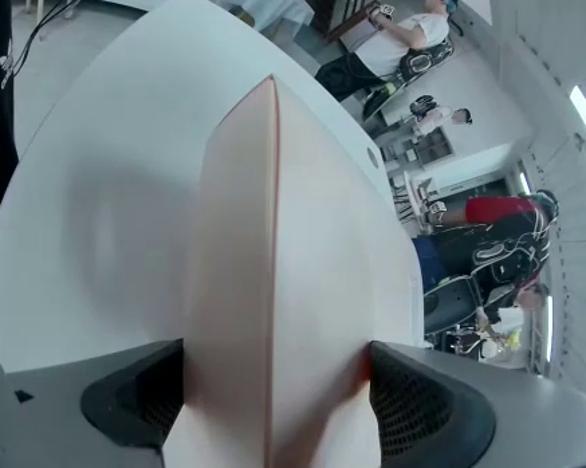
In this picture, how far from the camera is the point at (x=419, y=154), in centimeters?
315

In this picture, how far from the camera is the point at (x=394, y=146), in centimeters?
339

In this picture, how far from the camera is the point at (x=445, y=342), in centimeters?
285

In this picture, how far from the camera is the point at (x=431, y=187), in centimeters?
348

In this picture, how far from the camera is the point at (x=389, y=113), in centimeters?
361

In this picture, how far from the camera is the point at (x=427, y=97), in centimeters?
258

